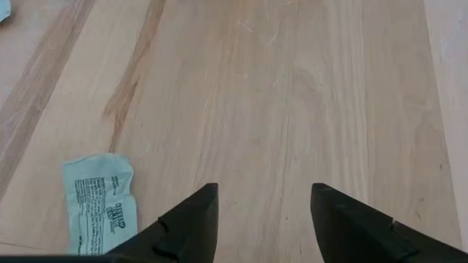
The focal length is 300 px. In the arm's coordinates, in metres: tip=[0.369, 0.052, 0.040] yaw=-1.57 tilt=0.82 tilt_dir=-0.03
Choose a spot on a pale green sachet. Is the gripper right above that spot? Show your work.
Pale green sachet: at (99, 173)
Going straight down, the gripper lands at: (253, 220)
Offset right in the picture ≈ -0.079 m
Offset up in the picture ≈ 0.022 m
Picture right, in the arm's axes = (cos(yaw), sin(yaw)) = (cos(-1.57), sin(-1.57)) = (0.001, -1.000)
Picture up, in the arm's axes = (-sin(yaw), cos(yaw)) = (1.000, 0.001)
Move = offset right * picture right + offset up * picture up = -0.079 * (0.001, -1.000) + 0.022 * (1.000, 0.001) = (0.022, 0.079) m
New position = tip + move = (0.369, 0.052) + (0.022, 0.079) = (0.391, 0.131) m
Length of the move = sqrt(0.022^2 + 0.079^2) = 0.082 m
Lined up (within 0.02 m)? 0.082 >= 0.02, so no
